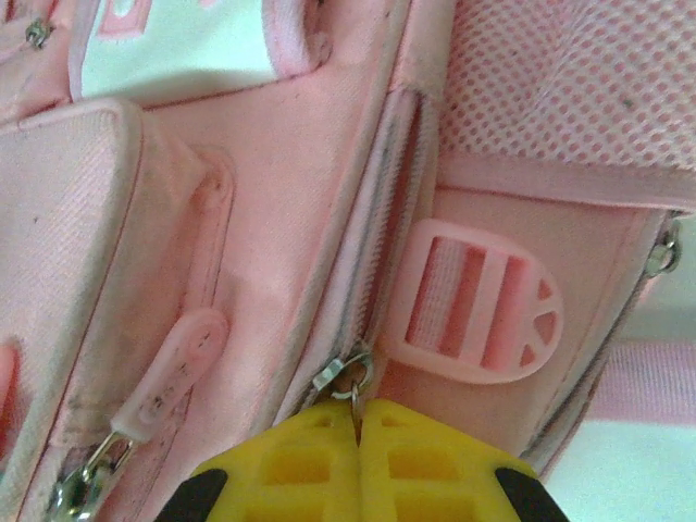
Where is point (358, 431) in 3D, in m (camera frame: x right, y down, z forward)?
(0.002, 0.029, 0.075)

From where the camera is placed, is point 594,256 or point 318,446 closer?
point 318,446

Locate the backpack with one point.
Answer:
(273,185)

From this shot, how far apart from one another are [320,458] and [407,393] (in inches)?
1.34

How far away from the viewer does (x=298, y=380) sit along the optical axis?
9.2 cm

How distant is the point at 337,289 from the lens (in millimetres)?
92

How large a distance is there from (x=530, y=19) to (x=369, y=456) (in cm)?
10.0

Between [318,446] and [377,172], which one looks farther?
[377,172]

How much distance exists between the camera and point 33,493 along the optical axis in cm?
9.9

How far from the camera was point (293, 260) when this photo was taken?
0.333 feet

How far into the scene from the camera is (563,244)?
9.5 centimetres

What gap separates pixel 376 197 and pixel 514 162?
0.04 m

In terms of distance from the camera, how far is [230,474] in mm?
63

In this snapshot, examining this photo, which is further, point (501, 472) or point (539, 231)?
point (539, 231)

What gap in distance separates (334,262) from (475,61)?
5.9 centimetres

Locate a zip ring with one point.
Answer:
(350, 373)

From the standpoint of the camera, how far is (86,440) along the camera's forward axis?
0.330 ft

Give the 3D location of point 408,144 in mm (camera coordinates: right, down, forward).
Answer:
(13, -27, 94)

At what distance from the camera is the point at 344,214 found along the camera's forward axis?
0.09 meters
